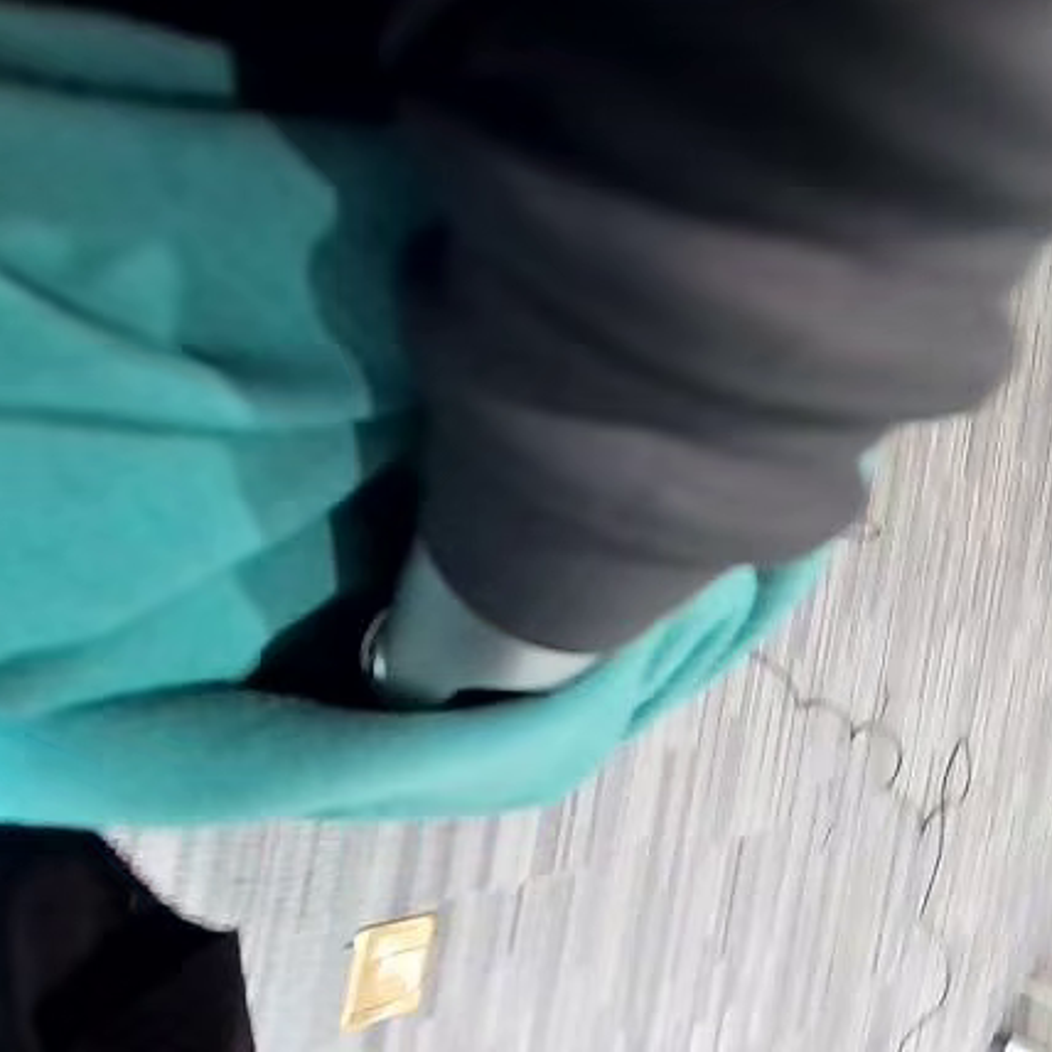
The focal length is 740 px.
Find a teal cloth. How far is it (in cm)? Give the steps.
Pixel: (20, 369)
Opposite edges: (224, 55), (224, 819)
Size in pixels = 819 - 55 = 764 px
True size ~ 8.0 cm
Distance = focal length * true size / size in pixels = 740 * 8.0 / 764 = 7.7 cm
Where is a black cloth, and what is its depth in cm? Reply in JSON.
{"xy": [758, 129], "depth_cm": 5.4}
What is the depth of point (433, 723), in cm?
8.3
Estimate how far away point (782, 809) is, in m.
1.208
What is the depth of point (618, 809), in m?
0.986
